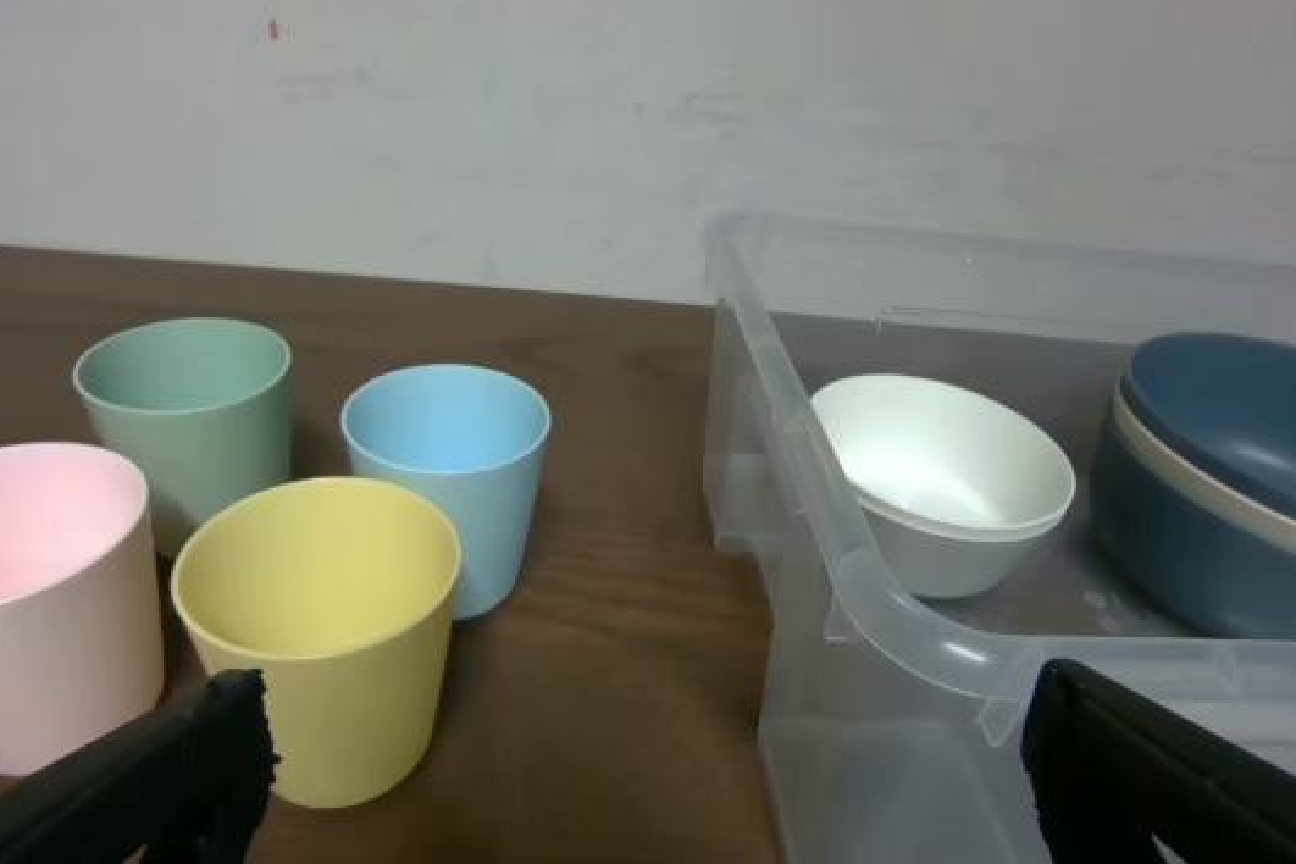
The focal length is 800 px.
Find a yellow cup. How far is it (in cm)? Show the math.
Position in the image: (316, 574)
Edge pixels: (274, 489), (413, 767)
Span in pixels = √((413 - 274)² + (767 - 489)²) = 311 px
Real span ≈ 10.1 cm
Depth = focal length × real span / span in pixels = 800 × 10.1 / 311 = 26.0 cm
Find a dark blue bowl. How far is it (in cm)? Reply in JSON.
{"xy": [1275, 413], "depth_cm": 40.2}
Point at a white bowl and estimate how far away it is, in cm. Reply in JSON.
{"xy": [960, 474], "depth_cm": 39.2}
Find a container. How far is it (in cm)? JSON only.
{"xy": [1014, 318], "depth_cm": 40.0}
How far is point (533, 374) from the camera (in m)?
0.507
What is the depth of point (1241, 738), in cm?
16.6
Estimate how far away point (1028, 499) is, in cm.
35.8
